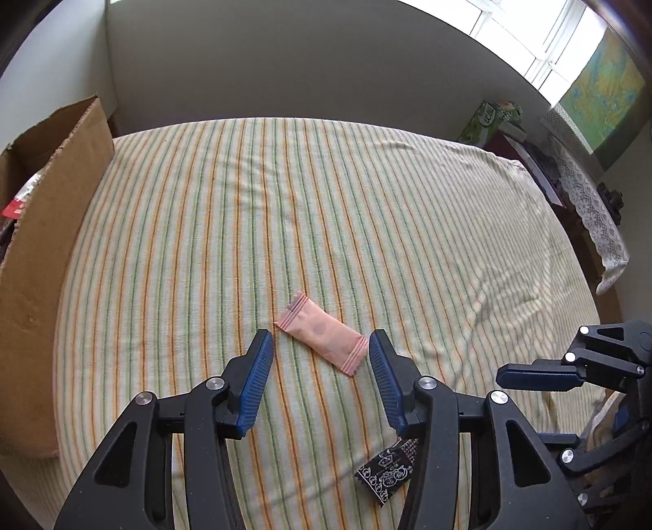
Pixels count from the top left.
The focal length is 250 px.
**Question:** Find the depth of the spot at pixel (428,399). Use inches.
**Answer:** approximately 3 in

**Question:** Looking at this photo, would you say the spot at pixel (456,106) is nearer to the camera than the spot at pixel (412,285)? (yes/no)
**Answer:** no

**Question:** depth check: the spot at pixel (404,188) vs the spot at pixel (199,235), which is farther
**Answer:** the spot at pixel (404,188)

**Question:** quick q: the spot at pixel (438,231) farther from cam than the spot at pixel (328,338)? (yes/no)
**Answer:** yes

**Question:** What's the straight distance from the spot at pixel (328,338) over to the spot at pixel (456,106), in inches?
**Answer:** approximately 34 in

